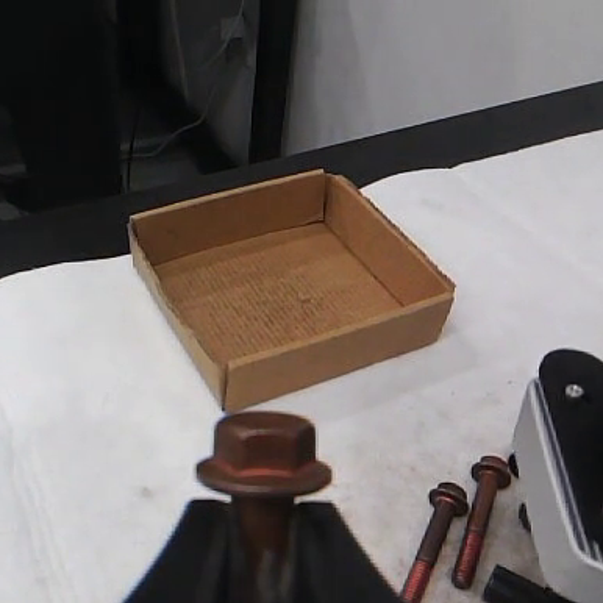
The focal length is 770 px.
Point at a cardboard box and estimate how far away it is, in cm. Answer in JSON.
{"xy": [330, 356], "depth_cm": 44.3}
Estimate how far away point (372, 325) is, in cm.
44.2
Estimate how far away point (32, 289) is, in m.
0.505
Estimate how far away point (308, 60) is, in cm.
143.9
